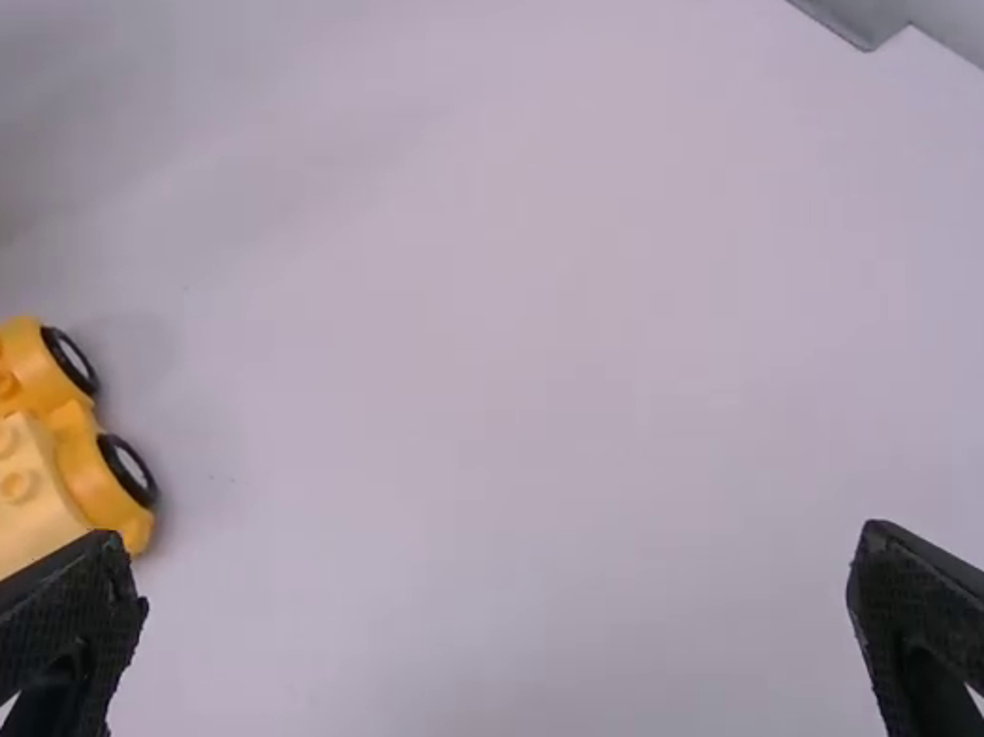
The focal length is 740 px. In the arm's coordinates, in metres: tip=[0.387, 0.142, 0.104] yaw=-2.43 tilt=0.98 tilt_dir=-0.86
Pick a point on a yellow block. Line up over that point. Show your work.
Yellow block: pixel (0, 501)
Where the gripper would land: (500, 656)
Gap right in the picture ≈ -0.137 m
Gap up in the picture ≈ 0.037 m
Picture right, in the arm's axes = (cos(yaw), sin(yaw)) = (cos(-2.43), sin(-2.43)) = (-0.757, -0.653)
Picture up, in the arm's axes = (-sin(yaw), cos(yaw)) = (0.653, -0.757)
Move = gap right · picture right + gap up · picture up = -0.137 · (-0.757, -0.653) + 0.037 · (0.653, -0.757) = (0.128, 0.061) m
Goal = tip + move = (0.387, 0.142) + (0.128, 0.061) = (0.515, 0.203) m
Length of the move = √(0.128² + 0.061²) = 0.142 m
Lined up to begin with (within 0.02 m)? 0.142 ≥ 0.02, so no
